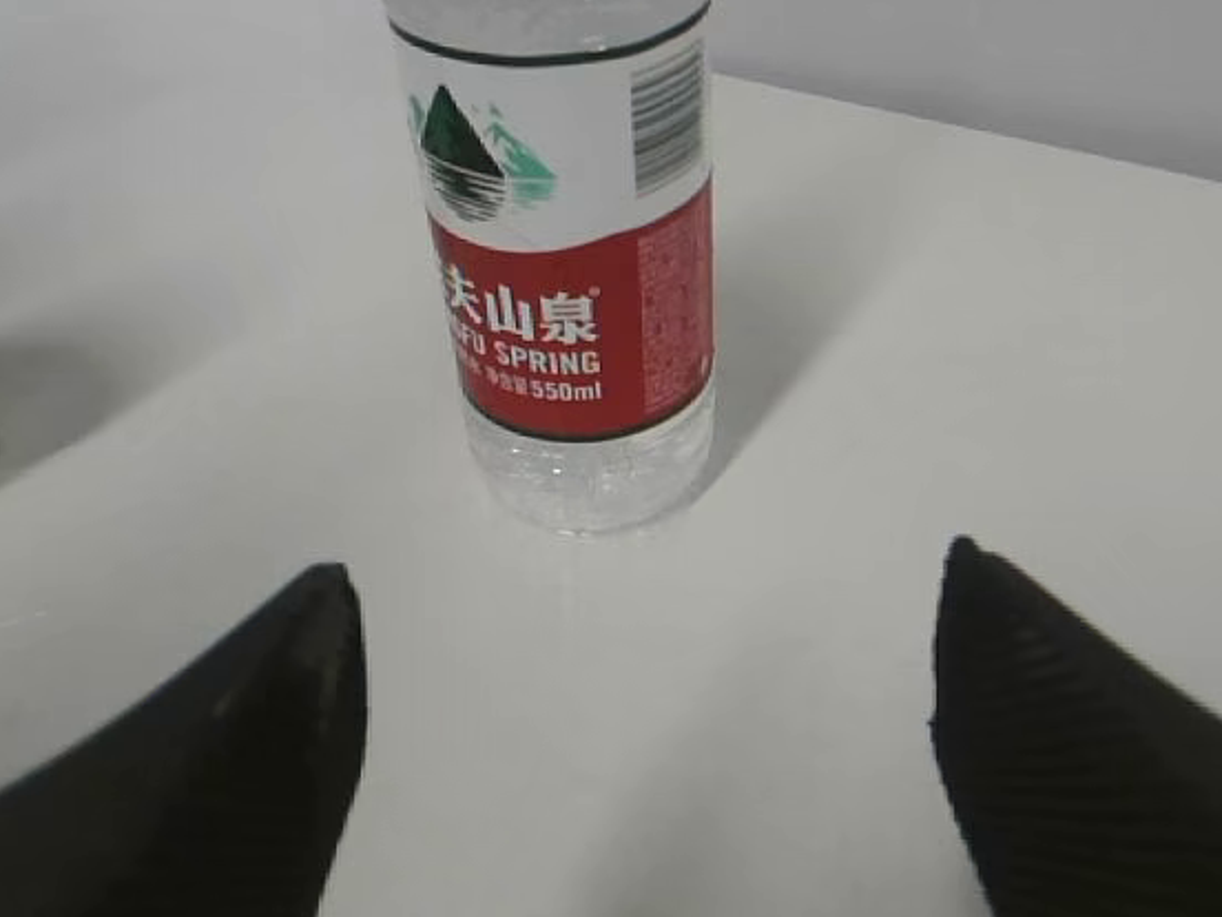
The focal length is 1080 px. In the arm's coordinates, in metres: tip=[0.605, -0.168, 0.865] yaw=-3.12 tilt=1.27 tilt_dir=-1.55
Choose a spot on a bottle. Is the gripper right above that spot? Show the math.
Bottle: pixel (556, 242)
Going straight down, the gripper lands: below the picture
Offset right in the picture ≈ -0.017 m
Offset up in the picture ≈ 0.115 m
Picture right, in the arm's axes = (cos(yaw), sin(yaw)) = (cos(-3.12), sin(-3.12)) = (-1.000, -0.022)
Picture up, in the arm's axes = (-sin(yaw), cos(yaw)) = (0.022, -1.000)
Move = offset right × picture right + offset up × picture up = -0.017 × (-1.000, -0.022) + 0.115 × (0.022, -1.000) = (0.020, -0.115) m
New position = tip + move = (0.605, -0.168) + (0.020, -0.115) = (0.625, -0.283) m
Distance to move = √(0.020² + (-0.115)²) = 0.117 m
Lined up (within 0.02 m)? 0.117 ≥ 0.02, so no
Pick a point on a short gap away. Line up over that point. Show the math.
Short gap away: pixel (643, 661)
Going straight down, the gripper lands: below the picture
Offset right in the picture ≈ 0.002 m
Offset up in the picture ≈ 0.072 m
Picture right, in the arm's axes = (cos(yaw), sin(yaw)) = (cos(-3.12), sin(-3.12)) = (-1.000, -0.022)
Picture up, in the arm's axes = (-sin(yaw), cos(yaw)) = (0.022, -1.000)
Move = offset right × picture right + offset up × picture up = 0.002 × (-1.000, -0.022) + 0.072 × (0.022, -1.000) = (0.000, -0.072) m
New position = tip + move = (0.605, -0.168) + (0.000, -0.072) = (0.605, -0.240) m
Distance to move = √(0.000² + (-0.072)²) = 0.072 m
Lined up before the move (within 0.02 m)? 0.072 ≥ 0.02, so no
